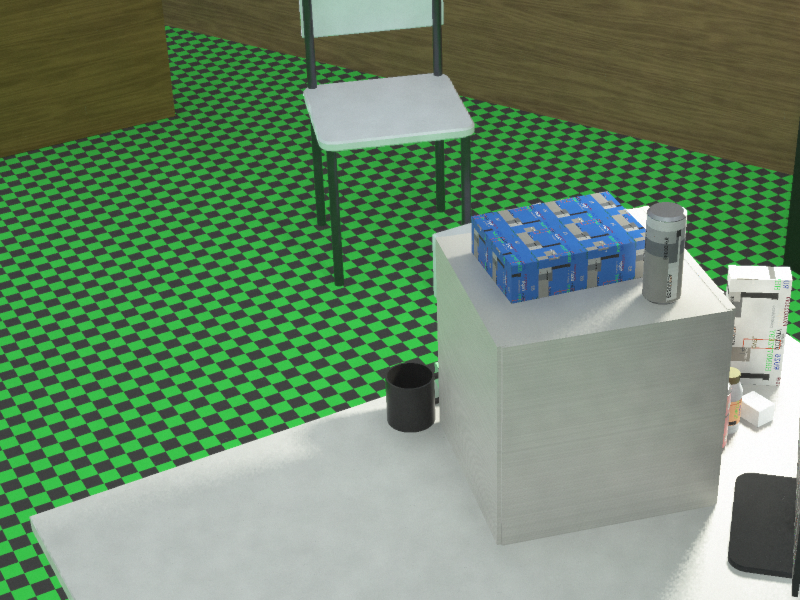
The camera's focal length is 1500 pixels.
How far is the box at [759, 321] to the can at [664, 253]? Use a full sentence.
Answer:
Between the box at [759, 321] and the can at [664, 253], the distance is 47 centimeters.
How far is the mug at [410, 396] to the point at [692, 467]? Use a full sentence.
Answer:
Between the mug at [410, 396] and the point at [692, 467], the distance is 46 centimeters.
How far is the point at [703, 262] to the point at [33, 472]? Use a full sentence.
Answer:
Between the point at [703, 262] and the point at [33, 472], the distance is 201 centimeters.
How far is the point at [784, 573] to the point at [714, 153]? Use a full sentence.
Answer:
Between the point at [784, 573] and the point at [714, 153], the distance is 312 centimeters.
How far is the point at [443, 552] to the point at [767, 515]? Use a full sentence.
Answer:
Between the point at [443, 552] and the point at [767, 515], the distance is 47 centimeters.
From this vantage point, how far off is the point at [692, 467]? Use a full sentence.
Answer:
The camera sees the point at [692, 467] at a depth of 216 centimeters.
